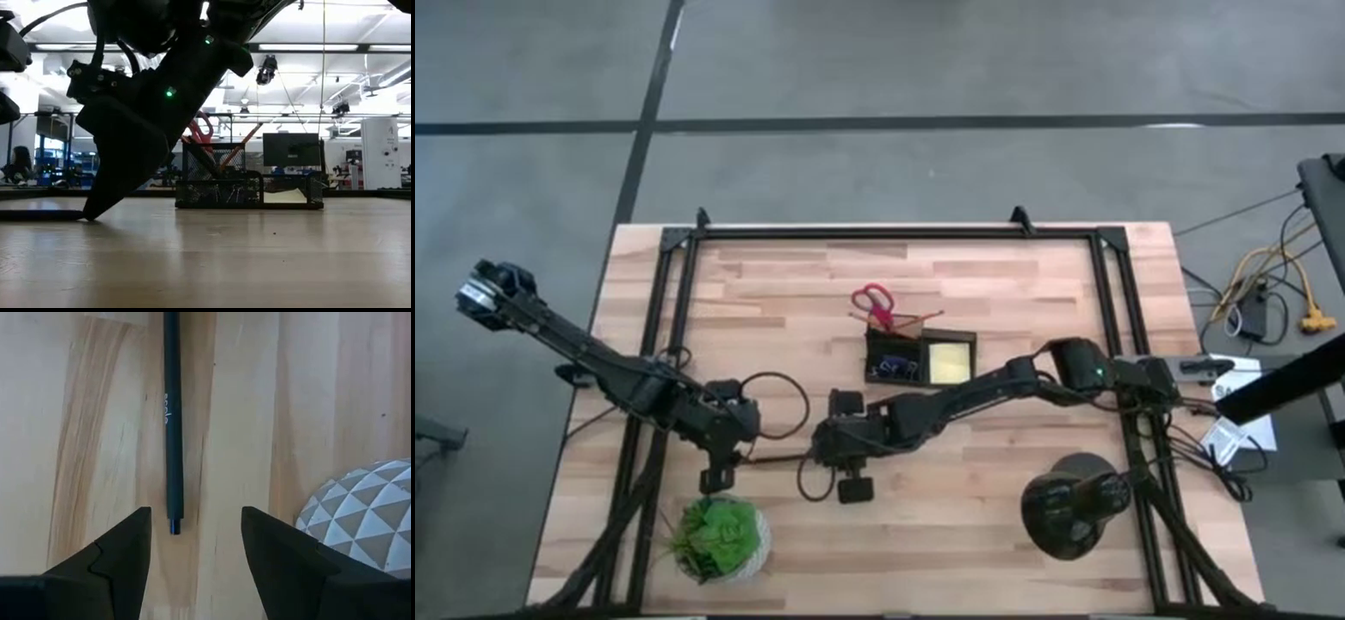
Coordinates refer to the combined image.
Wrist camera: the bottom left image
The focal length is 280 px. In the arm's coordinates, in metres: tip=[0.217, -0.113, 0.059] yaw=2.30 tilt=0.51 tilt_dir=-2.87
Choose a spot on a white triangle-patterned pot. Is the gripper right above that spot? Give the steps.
White triangle-patterned pot: at (386, 511)
Going straight down, the gripper lands at: (166, 512)
Error right in the picture ≈ 0.088 m
Error up in the picture ≈ 0.001 m
Picture right, in the arm's axes = (cos(yaw), sin(yaw)) = (cos(2.30), sin(2.30)) = (-0.666, 0.746)
Picture up, in the arm's axes = (-sin(yaw), cos(yaw)) = (-0.746, -0.666)
Move = error right × picture right + error up × picture up = 0.088 × (-0.666, 0.746) + 0.001 × (-0.746, -0.666) = (-0.059, 0.065) m
Goal = tip + move = (0.217, -0.113) + (-0.059, 0.065) = (0.158, -0.048) m
Distance to move = √((-0.059)² + 0.065²) = 0.088 m
Lined up (within 0.02 m)? 0.088 ≥ 0.02, so no
